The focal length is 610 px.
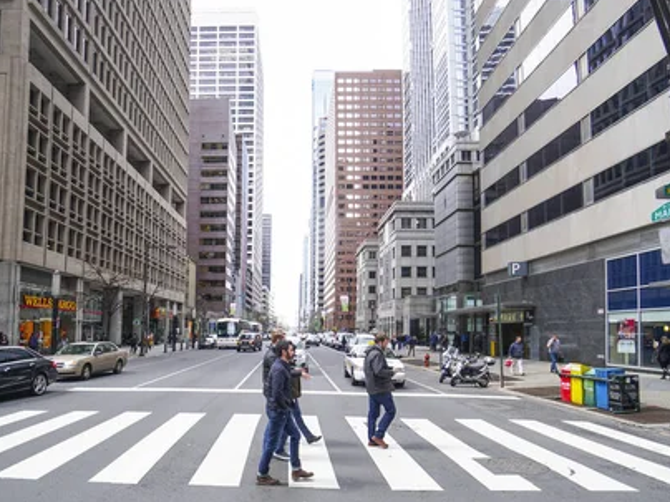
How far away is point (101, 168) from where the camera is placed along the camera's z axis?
47798 mm

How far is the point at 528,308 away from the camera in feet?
127

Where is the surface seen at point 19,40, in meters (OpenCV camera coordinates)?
(-18.08, -12.05, 34.03)

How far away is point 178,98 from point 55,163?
41.2m

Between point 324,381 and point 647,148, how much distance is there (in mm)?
16534

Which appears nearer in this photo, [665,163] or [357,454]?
[357,454]

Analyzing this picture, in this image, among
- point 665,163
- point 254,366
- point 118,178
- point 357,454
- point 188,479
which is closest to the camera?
point 188,479

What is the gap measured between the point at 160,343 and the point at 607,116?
2139 inches

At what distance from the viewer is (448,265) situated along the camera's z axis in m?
61.0

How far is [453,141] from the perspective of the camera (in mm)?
73466

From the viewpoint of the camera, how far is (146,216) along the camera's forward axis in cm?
6309

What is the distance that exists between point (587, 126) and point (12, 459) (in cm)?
3033

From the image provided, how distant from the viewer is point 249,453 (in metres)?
9.00

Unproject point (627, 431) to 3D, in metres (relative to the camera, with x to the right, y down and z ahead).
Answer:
(5.74, 3.56, 12.49)

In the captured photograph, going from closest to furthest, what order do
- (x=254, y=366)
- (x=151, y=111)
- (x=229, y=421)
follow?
(x=229, y=421), (x=254, y=366), (x=151, y=111)

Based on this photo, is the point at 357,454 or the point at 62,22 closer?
the point at 357,454

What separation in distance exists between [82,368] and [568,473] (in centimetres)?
1784

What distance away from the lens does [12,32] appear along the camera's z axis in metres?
34.0

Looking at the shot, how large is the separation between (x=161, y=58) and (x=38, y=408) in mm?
61220

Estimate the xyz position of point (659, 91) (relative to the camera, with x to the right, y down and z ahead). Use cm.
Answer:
(1291, -636, 2546)

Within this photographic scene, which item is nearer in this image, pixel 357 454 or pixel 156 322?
pixel 357 454

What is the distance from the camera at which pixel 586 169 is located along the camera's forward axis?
1238 inches

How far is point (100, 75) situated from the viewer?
47.4 m
